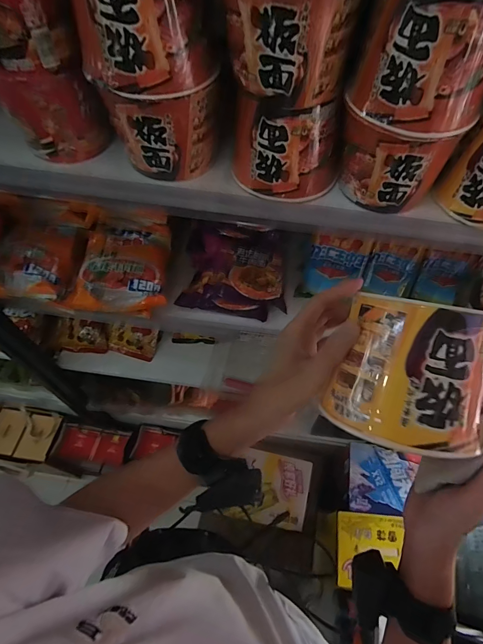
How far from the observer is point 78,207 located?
0.723m

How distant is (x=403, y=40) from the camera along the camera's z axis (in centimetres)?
32.6

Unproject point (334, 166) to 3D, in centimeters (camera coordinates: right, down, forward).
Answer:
(12.3, -19.9, 48.1)

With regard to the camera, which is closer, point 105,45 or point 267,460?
point 105,45

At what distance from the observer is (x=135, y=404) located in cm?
126.1

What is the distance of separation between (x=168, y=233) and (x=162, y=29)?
1.343 feet

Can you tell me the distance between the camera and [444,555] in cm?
28.4

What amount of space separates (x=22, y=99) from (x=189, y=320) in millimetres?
399

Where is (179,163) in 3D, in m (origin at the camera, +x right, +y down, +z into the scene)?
(-0.074, -0.195, 0.483)

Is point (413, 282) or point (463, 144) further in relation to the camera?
point (413, 282)

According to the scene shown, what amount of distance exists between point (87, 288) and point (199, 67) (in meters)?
0.434

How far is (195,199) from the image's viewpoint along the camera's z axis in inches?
22.63

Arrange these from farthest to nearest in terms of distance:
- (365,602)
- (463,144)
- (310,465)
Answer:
(310,465) > (463,144) > (365,602)

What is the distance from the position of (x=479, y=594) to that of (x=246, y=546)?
1028 millimetres

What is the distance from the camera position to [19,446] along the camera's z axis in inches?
56.00

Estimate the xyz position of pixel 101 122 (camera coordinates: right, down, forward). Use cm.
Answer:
(-17.4, -25.2, 50.9)

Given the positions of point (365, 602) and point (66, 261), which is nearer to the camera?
point (365, 602)

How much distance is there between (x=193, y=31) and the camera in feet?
1.257

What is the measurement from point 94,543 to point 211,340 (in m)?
0.717

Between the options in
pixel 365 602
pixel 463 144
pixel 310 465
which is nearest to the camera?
pixel 365 602

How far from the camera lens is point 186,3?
364 mm

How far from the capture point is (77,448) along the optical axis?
4.721 feet

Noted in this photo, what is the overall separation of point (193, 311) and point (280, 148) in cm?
37.2
